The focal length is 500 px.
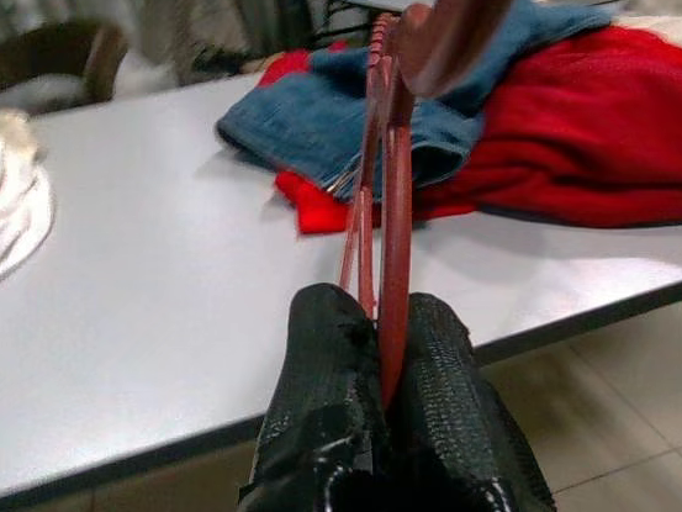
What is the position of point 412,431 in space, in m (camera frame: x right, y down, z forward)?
(0.009, 0.022, 0.060)

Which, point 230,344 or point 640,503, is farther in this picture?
point 640,503

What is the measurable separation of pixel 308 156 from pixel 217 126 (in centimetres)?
12.5

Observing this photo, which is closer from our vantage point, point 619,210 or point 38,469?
point 38,469

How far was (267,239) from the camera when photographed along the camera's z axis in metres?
0.332

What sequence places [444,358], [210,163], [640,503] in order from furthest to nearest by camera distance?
[640,503]
[210,163]
[444,358]

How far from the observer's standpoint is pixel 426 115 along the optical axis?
29.0 centimetres

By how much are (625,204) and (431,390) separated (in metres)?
0.298

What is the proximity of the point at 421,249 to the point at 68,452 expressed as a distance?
0.707ft

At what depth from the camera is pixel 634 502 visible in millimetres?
848

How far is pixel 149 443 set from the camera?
0.208m

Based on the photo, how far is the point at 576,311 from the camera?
0.257 m

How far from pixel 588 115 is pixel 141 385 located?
295mm

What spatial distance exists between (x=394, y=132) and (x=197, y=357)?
202 millimetres

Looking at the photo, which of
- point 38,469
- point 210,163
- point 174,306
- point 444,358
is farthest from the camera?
point 210,163

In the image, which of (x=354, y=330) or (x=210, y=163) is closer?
(x=354, y=330)

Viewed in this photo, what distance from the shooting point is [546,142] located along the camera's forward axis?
0.308m

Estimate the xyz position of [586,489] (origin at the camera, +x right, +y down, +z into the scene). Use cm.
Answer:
(43.8, 41.7, 87.5)

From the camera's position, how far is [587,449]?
36.74 inches

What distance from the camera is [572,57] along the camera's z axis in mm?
338

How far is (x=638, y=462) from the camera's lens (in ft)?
2.961

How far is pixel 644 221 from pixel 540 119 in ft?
0.302

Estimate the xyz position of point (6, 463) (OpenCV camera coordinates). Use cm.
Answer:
(-13.9, 8.6, 19.9)
